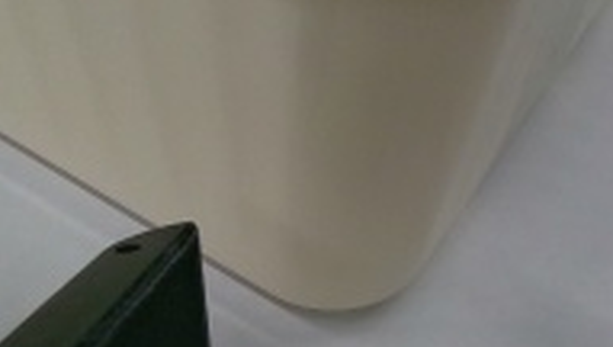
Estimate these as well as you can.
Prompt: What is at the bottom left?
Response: It is a dark, angular gripper finger.

Prompt: In this picture, how far from the camera is the bin located at 190,49?
Response: approx. 10.0 cm

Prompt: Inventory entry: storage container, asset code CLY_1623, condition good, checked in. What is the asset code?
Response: CLY_1623

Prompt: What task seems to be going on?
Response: Possibly reaching toward a container

Prompt: How far off is the bin located at 190,49 from point 479,319?
Response: approx. 9.0 cm

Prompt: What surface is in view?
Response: A plain whitish surface

